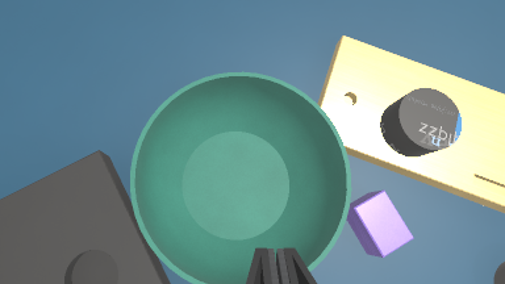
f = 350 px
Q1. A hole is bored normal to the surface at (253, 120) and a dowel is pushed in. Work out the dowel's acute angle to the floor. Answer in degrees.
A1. 42

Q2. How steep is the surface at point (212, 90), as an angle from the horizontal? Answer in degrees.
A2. 82

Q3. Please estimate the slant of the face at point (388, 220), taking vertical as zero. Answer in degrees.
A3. 90

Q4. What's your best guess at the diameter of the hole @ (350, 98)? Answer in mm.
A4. 8

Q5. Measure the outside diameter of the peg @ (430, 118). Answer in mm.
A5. 32

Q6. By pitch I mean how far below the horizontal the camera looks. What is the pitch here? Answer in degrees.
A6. 76

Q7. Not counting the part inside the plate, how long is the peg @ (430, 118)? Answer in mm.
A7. 19

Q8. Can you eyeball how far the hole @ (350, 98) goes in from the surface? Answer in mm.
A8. 6

